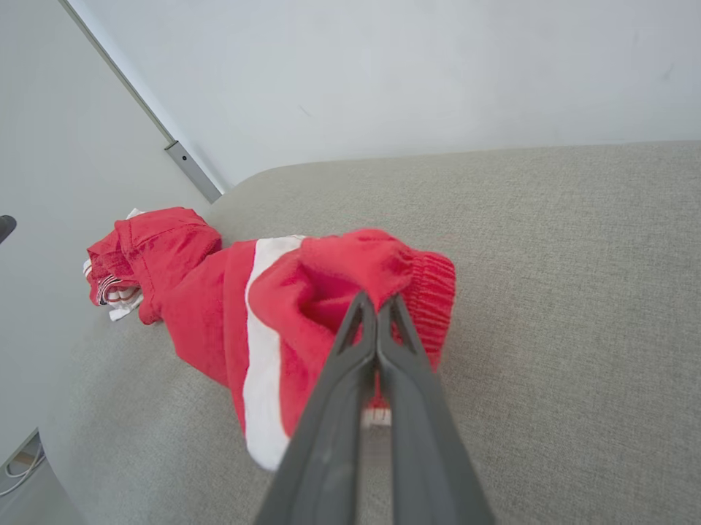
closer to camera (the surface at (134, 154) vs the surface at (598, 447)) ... the surface at (598, 447)
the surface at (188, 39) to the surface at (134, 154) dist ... 13in
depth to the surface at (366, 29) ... 20in
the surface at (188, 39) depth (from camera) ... 29in
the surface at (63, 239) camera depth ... 34in
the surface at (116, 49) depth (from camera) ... 35in
